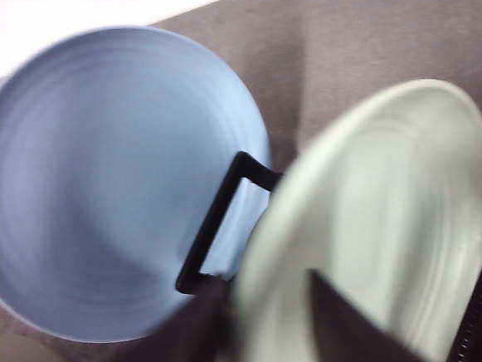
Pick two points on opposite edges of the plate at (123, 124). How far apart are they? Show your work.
Actual span ≈ 19.8 cm
Edges: (130, 26), (132, 338)
Span in pixels = √((132 − 130)² + (338 − 26)²) = 312 px
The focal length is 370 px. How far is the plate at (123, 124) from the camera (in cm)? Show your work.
Distance from the camera = focal length × actual span / span in pixels = 370 × 19.8 / 312 = 23.5 cm
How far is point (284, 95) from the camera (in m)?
0.342
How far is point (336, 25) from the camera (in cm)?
34.2
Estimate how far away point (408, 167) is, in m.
0.177
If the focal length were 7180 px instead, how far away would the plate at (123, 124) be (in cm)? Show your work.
Distance from the camera = focal length × actual span / span in pixels = 7180 × 19.8 / 312 = 455.7 cm
